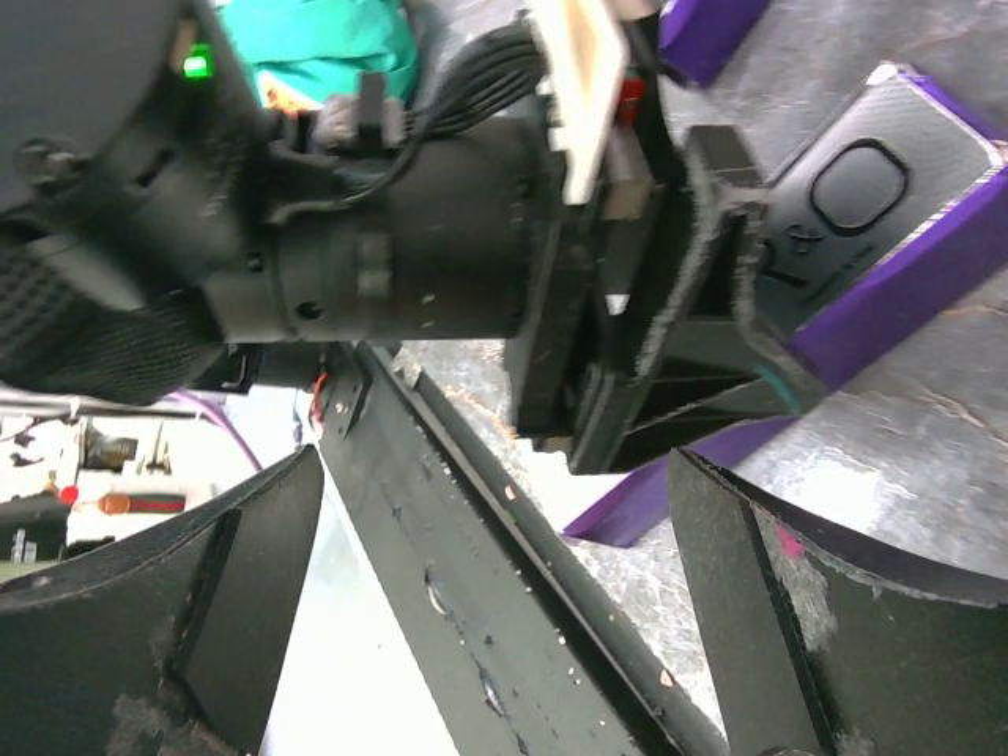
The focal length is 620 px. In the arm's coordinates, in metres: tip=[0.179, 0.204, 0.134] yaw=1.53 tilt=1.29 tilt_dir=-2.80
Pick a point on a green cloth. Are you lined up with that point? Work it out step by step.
Green cloth: at (317, 46)
Spot straight below the gripper: (588, 471)
Offset right in the image ≈ -0.274 m
Offset up in the image ≈ 0.339 m
Image right, in the arm's axes = (cos(yaw), sin(yaw)) = (cos(1.53), sin(1.53)) = (0.041, 0.999)
Image up, in the arm's axes = (-sin(yaw), cos(yaw)) = (-0.999, 0.041)
Move = offset right × image right + offset up × image up = -0.274 × (0.041, 0.999) + 0.339 × (-0.999, 0.041) = (-0.350, -0.260) m
Target = tip + move = (0.179, 0.204) + (-0.350, -0.260) = (-0.171, -0.056) m
Distance to move = √((-0.350)² + (-0.260)²) = 0.436 m
Lined up (within 0.02 m)? 0.436 ≥ 0.02, so no
